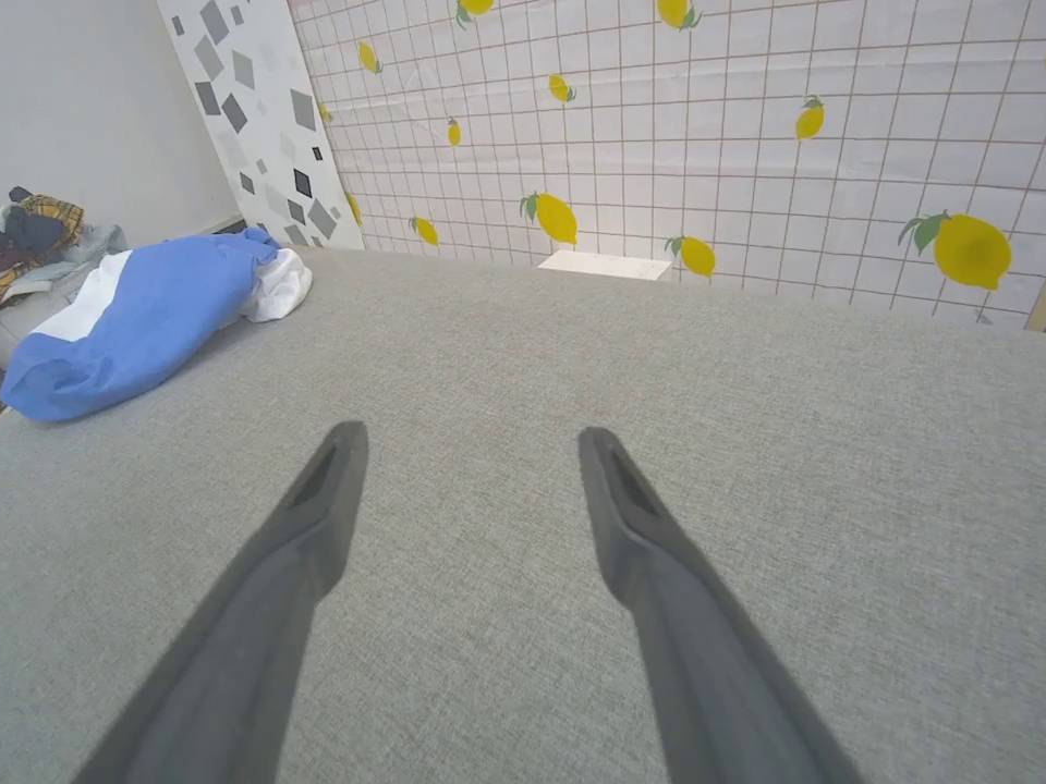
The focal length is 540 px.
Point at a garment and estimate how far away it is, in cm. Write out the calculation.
Position in the image: (165, 290)
Edges: (28, 417), (227, 234)
Apparent span = sqrt((227 - 28)^2 + (417 - 234)^2) = 270 px
Actual span ≈ 21.6 cm
Distance from the camera = focal length * actual span / apparent span = 540 * 21.6 / 270 = 43.2 cm
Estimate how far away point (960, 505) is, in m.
0.195
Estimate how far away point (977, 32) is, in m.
0.533
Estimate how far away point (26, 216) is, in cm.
123.3
